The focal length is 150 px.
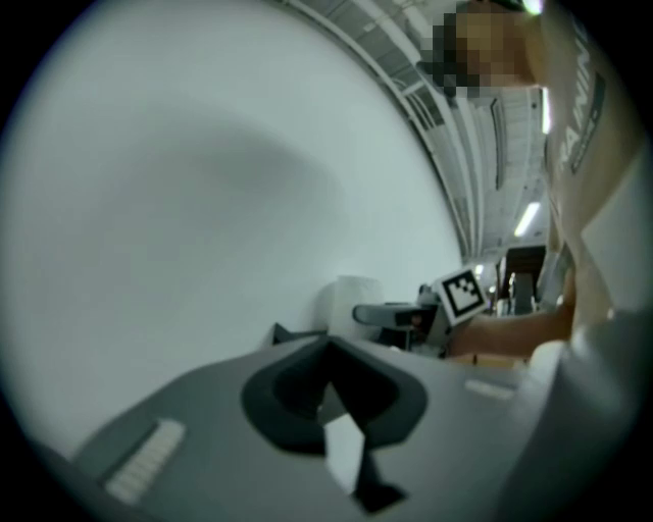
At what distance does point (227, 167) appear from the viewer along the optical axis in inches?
7.03

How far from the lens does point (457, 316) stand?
15.5cm

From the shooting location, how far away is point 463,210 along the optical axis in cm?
202.2

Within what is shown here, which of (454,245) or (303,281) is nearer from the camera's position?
(303,281)

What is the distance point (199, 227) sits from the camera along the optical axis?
0.517ft

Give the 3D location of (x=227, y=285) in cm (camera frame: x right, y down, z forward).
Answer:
(-13.1, 3.3, 17.6)

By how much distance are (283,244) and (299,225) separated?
45mm

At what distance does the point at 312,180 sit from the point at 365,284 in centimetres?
21.9

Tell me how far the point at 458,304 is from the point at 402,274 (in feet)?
1.220

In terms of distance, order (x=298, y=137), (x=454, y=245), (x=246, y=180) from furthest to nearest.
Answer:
(x=454, y=245) > (x=298, y=137) > (x=246, y=180)

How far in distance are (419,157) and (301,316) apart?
4.753 feet

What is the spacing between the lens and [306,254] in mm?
261

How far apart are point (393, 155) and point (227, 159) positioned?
2.271 ft

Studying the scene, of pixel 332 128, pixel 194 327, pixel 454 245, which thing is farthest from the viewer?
pixel 454 245

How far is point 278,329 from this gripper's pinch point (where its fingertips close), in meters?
0.132

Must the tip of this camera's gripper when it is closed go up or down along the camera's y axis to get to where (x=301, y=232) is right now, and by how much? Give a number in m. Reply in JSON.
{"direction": "up", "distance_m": 0.100}

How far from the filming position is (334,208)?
0.312 metres

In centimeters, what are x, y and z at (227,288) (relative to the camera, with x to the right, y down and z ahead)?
(-13.1, 3.6, 17.6)

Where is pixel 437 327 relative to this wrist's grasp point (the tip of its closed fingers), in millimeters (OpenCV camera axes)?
(130, 32, 53)

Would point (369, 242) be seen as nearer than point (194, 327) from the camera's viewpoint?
No

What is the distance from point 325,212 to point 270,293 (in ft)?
0.599

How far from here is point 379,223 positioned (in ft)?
1.413

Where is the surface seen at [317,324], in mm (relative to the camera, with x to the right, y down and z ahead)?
(-19, 116, 263)

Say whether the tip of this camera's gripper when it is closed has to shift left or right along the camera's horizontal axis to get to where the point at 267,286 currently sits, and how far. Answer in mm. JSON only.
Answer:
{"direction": "left", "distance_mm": 96}

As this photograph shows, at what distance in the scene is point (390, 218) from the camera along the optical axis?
1.586 feet

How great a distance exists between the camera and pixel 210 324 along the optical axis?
158 mm
